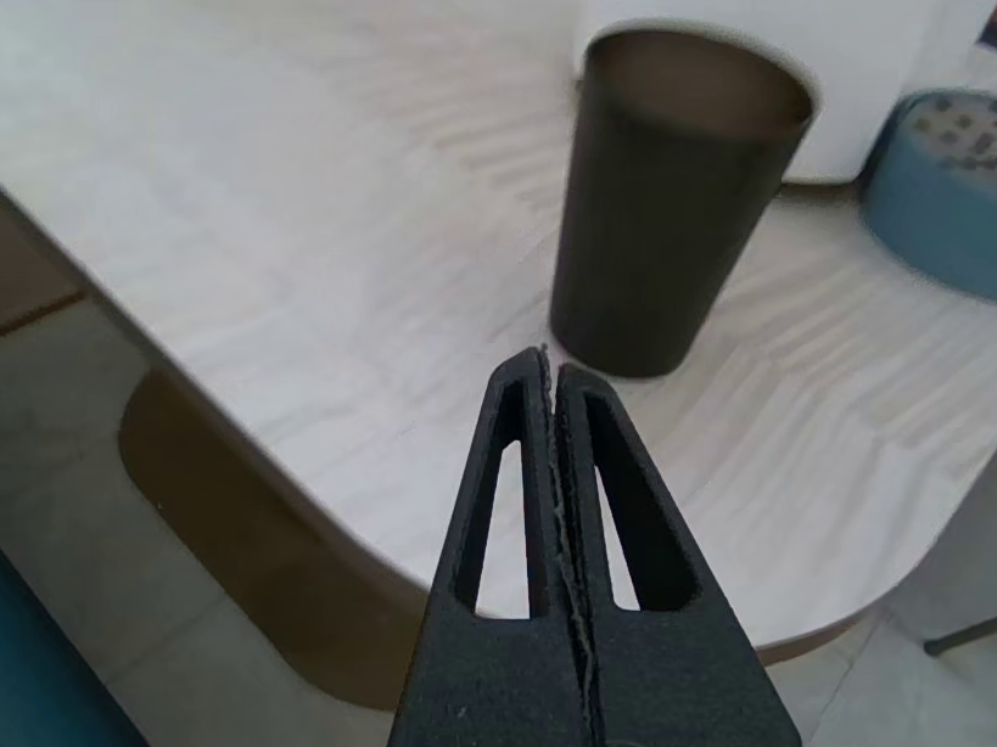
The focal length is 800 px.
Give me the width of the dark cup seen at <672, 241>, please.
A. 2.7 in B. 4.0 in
A. 2.7 in
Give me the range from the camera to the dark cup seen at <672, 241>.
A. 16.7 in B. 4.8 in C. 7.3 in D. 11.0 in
D. 11.0 in
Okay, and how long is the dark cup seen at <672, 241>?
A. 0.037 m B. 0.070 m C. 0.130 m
C. 0.130 m
